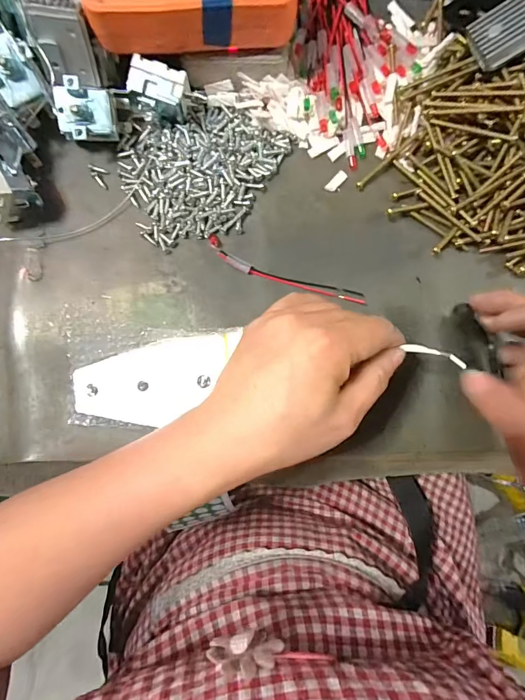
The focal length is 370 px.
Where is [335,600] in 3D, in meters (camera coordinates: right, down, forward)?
(0.050, 0.170, 0.248)

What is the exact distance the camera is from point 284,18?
0.738 feet

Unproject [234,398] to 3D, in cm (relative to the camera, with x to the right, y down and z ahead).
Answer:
(-1.4, 2.4, 17.9)

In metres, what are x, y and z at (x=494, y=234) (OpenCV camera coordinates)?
(0.164, -0.082, 0.258)

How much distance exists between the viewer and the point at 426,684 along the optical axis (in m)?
0.171

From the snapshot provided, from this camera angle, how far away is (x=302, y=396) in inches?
6.58

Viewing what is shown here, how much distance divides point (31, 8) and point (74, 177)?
0.092 meters

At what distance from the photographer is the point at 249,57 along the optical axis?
24.9cm

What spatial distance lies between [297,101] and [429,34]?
12.2 cm

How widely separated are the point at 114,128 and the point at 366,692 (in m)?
0.355

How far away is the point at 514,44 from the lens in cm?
23.5

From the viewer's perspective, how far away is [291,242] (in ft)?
0.887

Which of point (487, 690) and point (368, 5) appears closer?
point (487, 690)

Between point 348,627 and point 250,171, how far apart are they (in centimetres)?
31.7

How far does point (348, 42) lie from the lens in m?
0.273

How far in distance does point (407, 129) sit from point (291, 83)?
9.0 cm

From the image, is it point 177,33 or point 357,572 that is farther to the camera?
point 357,572

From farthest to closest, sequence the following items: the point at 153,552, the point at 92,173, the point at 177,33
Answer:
the point at 153,552 > the point at 92,173 > the point at 177,33

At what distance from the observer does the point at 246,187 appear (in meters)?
0.267

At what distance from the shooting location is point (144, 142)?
0.270 metres

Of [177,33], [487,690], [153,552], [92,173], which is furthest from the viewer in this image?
[153,552]

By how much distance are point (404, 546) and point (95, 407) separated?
0.312 metres

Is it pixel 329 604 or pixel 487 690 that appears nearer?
pixel 487 690
